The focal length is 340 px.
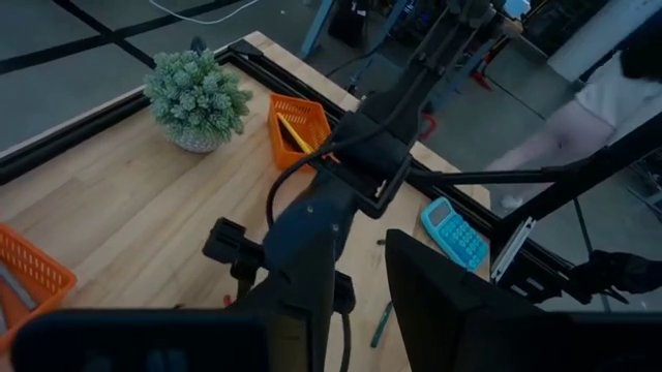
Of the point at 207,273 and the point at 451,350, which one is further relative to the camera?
the point at 207,273

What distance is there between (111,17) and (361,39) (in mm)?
2075

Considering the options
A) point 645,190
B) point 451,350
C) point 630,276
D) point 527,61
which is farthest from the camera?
point 527,61

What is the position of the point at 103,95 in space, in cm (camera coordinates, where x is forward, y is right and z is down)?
(156.0, -107.8, -44.2)

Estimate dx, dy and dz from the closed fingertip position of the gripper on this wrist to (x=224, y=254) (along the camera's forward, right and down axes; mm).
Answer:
(231, -120, 48)

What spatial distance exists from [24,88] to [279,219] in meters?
1.750

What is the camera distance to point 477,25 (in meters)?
0.348

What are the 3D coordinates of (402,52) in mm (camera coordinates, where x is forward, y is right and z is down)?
(2748, 575, -1130)

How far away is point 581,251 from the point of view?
2.759m

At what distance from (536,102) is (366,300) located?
524.8cm

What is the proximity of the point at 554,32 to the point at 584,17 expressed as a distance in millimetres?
373

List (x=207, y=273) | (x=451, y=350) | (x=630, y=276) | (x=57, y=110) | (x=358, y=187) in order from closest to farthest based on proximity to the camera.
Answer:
1. (x=451, y=350)
2. (x=358, y=187)
3. (x=207, y=273)
4. (x=630, y=276)
5. (x=57, y=110)

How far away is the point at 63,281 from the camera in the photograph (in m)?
0.330

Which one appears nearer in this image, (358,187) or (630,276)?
(358,187)

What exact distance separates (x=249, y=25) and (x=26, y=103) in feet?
5.427

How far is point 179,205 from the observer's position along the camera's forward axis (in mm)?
483

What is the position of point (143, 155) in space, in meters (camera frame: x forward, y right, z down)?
(0.505, -0.288, -0.051)

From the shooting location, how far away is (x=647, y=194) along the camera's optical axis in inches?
165.36

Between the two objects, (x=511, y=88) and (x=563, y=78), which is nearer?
(x=511, y=88)

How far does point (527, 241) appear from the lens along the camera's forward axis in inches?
32.26

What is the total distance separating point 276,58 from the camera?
2.736ft

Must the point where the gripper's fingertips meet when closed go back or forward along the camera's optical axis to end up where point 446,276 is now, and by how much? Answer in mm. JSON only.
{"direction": "back", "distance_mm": 38}

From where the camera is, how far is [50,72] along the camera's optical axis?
59.24 inches

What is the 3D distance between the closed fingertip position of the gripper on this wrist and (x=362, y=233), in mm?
511

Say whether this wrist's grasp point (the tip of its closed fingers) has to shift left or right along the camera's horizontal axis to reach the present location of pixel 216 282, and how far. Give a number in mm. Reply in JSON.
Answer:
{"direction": "left", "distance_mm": 164}

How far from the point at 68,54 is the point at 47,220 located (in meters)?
1.694

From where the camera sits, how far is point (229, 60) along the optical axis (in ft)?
2.407
